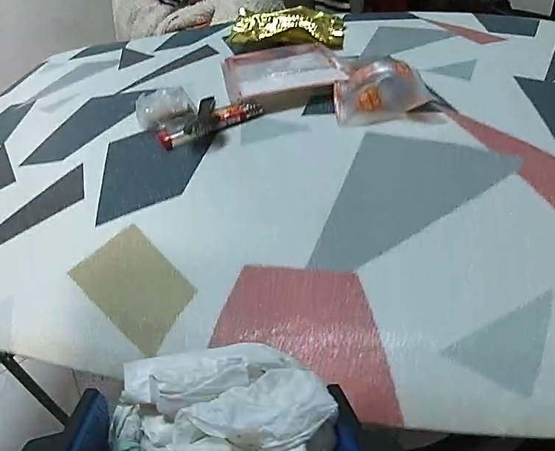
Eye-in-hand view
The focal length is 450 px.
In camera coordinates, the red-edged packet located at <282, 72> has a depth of 39.5 centimeters.
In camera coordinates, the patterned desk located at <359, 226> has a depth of 23.2 centimeters.
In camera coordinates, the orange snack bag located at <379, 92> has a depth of 30.9 centimeters.
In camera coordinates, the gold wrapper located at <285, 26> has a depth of 48.4 centimeters.
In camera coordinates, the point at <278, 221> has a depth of 24.6 centimeters.
